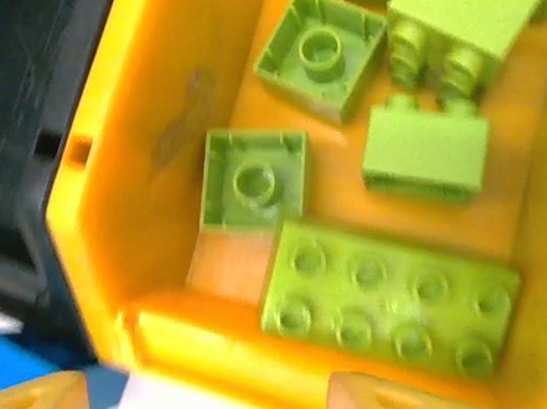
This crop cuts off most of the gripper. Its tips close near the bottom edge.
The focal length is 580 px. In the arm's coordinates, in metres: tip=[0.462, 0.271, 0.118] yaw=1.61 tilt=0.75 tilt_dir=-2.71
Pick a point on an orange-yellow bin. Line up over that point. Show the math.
Orange-yellow bin: pixel (162, 46)
Going straight down, the gripper lands at: (283, 371)
Error right in the image: about -0.023 m
Error up in the image: about 0.082 m
Image right, in the arm's axes = (cos(yaw), sin(yaw)) = (cos(1.61), sin(1.61)) = (-0.039, 0.999)
Image up, in the arm's axes = (-sin(yaw), cos(yaw)) = (-0.999, -0.039)
Move = error right * image right + error up * image up = -0.023 * (-0.039, 0.999) + 0.082 * (-0.999, -0.039) = (-0.081, -0.026) m
New position = tip + move = (0.462, 0.271) + (-0.081, -0.026) = (0.381, 0.245) m
Distance to move = sqrt((-0.081)^2 + (-0.026)^2) = 0.085 m
Lined up before moving (within 0.02 m)? 0.085 >= 0.02, so no
